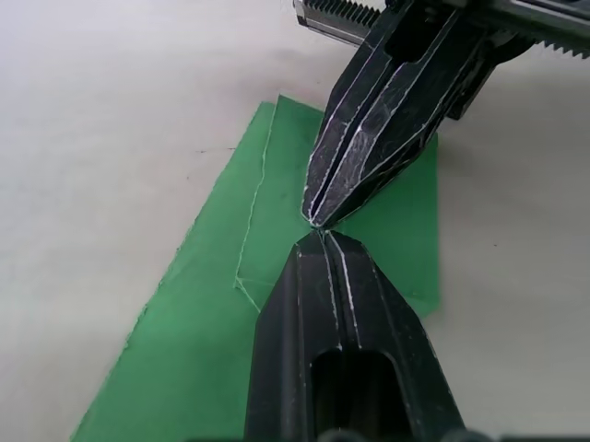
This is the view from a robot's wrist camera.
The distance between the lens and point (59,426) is 8 centimetres.
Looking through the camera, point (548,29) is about 9 centimetres away.
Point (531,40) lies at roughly 10 centimetres from the camera.
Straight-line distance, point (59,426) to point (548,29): 15 centimetres.
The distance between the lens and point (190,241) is 10 centimetres.
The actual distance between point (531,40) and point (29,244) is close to 16 centimetres.
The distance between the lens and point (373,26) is 10 centimetres.
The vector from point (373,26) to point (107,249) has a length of 10 centimetres.
